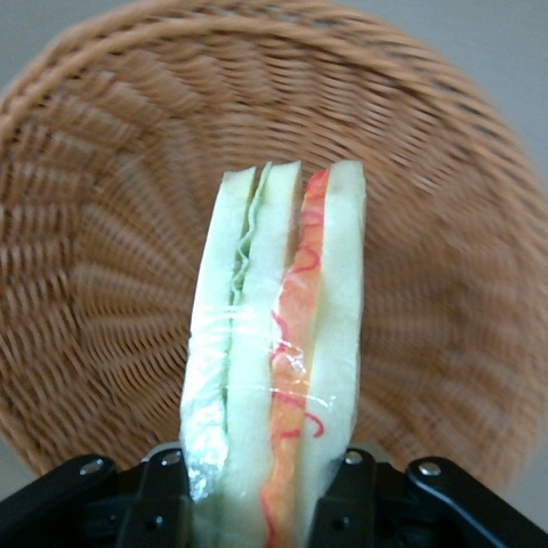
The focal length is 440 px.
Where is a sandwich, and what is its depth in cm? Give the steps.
Location: (271, 379)
Opposite edges: (189, 350), (359, 358)
Size in the image = √((359 − 189)² + (358 − 350)²) = 170 px
Actual size ≈ 4.6 cm
Depth = focal length × actual size / size in the image = 440 × 4.6 / 170 = 11.9 cm
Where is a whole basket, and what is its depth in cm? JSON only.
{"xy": [96, 164], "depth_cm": 22.7}
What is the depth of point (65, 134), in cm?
20.6
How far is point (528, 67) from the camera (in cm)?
21.6
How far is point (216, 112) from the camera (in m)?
0.219
